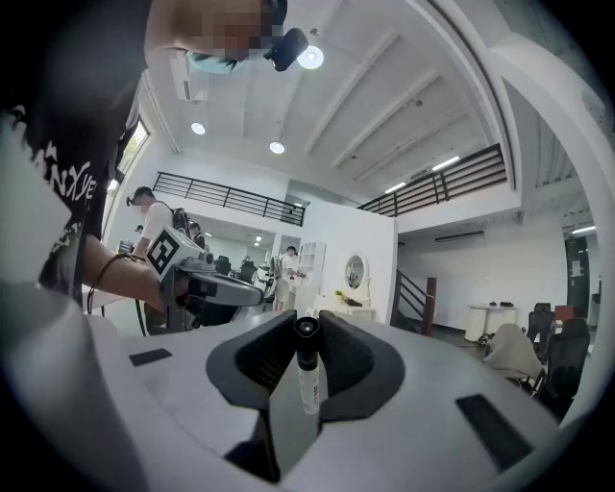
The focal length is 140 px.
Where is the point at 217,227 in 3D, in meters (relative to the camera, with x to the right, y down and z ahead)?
(-3.765, -0.724, 5.530)

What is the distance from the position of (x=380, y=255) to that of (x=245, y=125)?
21.492ft

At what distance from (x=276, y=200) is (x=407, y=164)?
5.967m

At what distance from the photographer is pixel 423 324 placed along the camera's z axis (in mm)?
2238

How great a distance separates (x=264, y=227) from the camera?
207.95 inches

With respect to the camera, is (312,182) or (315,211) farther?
(312,182)

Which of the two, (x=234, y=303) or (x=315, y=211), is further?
(x=315, y=211)

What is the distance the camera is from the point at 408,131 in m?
3.831

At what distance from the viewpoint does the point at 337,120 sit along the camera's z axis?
429.6cm

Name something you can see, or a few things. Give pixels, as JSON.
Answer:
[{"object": "marker", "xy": [307, 380]}]

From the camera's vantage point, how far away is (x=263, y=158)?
5579 mm

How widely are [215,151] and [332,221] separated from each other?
574.1 cm

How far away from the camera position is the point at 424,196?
2834 millimetres

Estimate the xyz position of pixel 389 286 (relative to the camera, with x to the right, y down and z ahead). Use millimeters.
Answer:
(1076, 553, 1702)

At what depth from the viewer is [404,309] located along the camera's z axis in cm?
365.9

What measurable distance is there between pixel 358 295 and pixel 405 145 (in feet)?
19.160

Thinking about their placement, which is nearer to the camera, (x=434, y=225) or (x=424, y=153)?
(x=434, y=225)

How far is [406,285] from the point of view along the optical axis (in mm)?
3521
